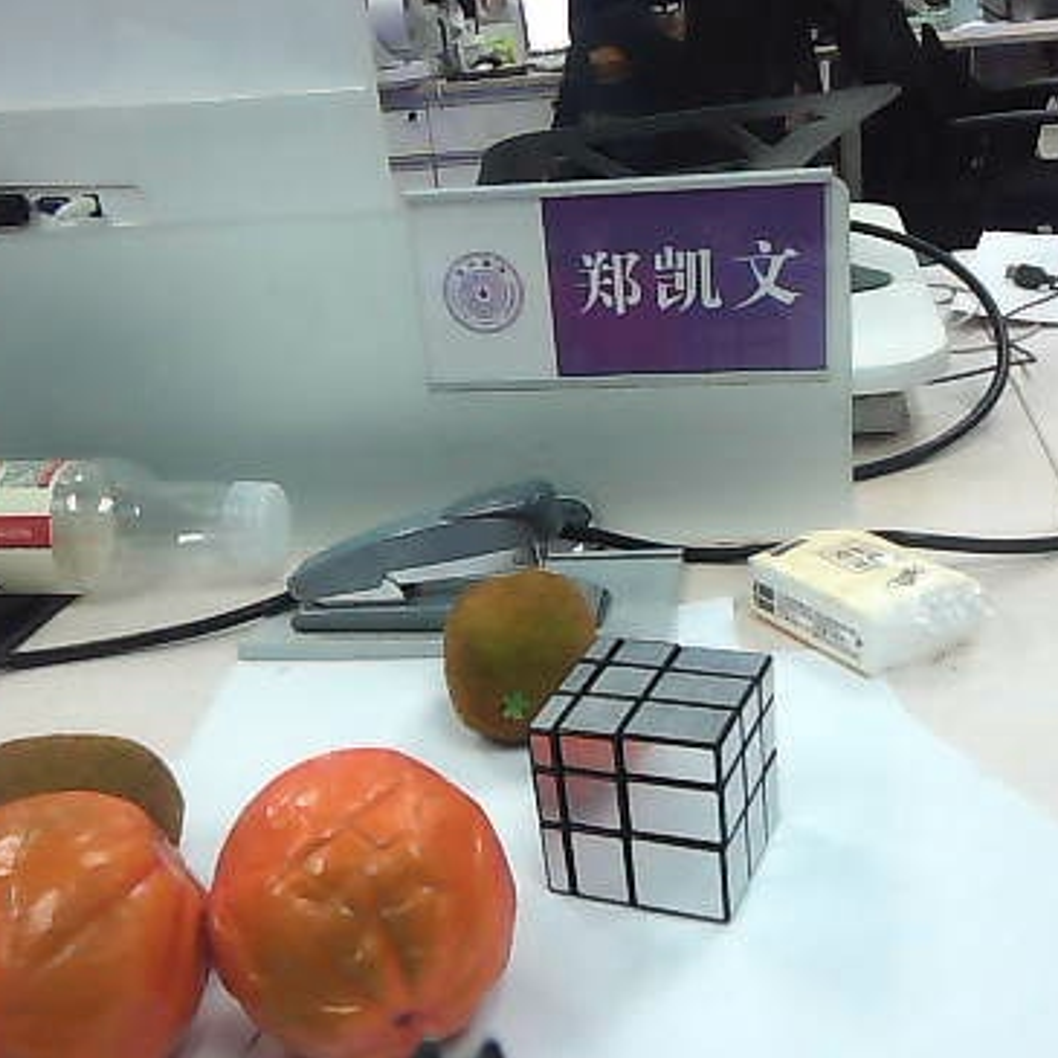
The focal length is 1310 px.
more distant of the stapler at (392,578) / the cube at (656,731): the stapler
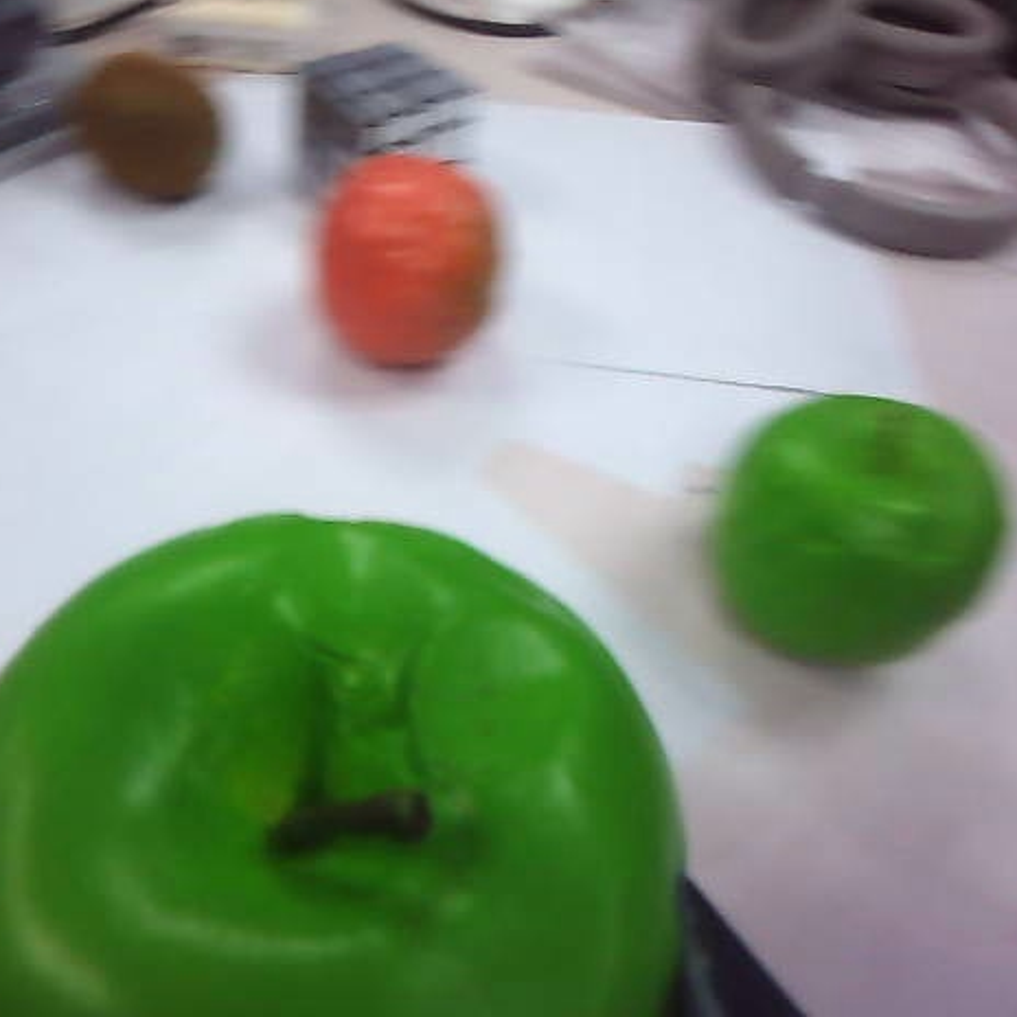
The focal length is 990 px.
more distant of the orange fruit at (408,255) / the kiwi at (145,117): the kiwi
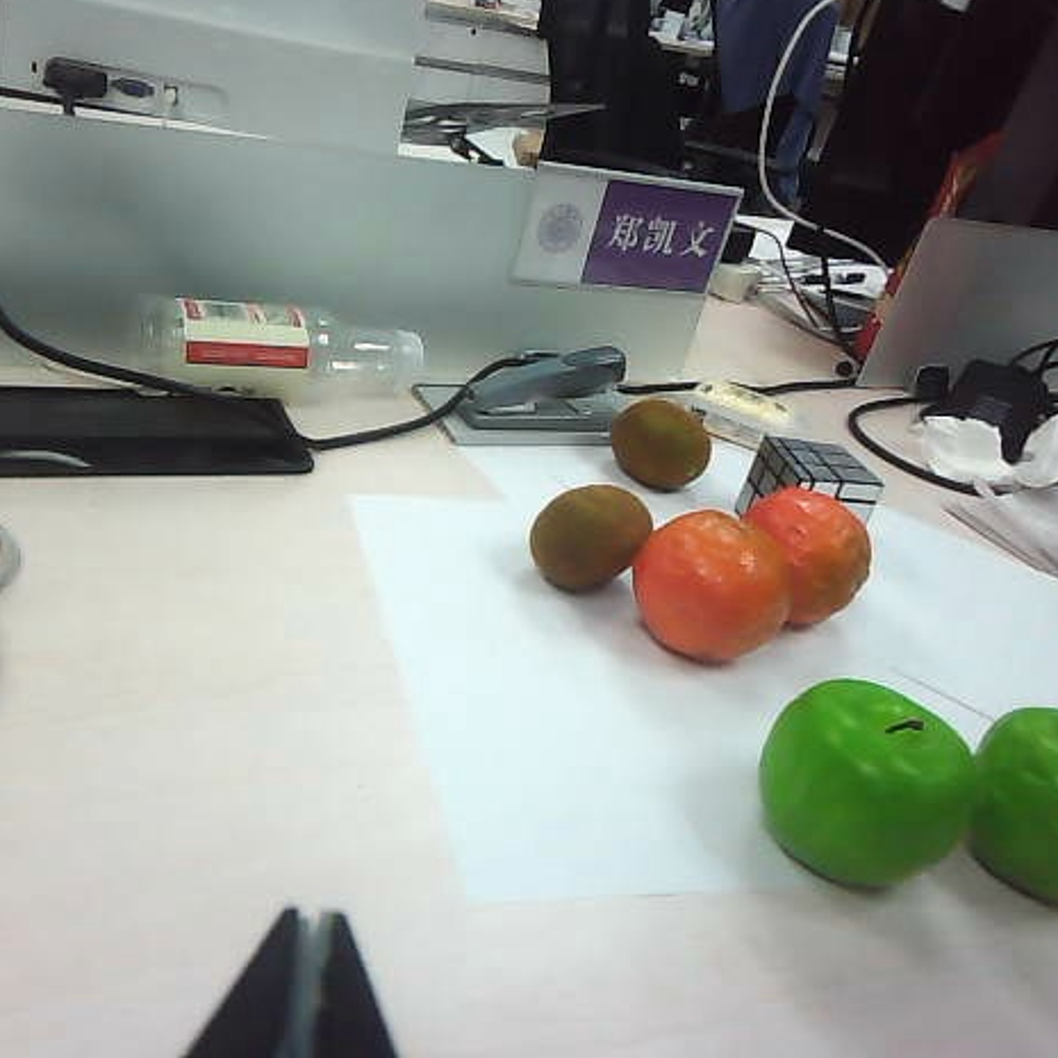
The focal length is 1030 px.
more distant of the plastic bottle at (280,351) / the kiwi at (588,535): the plastic bottle
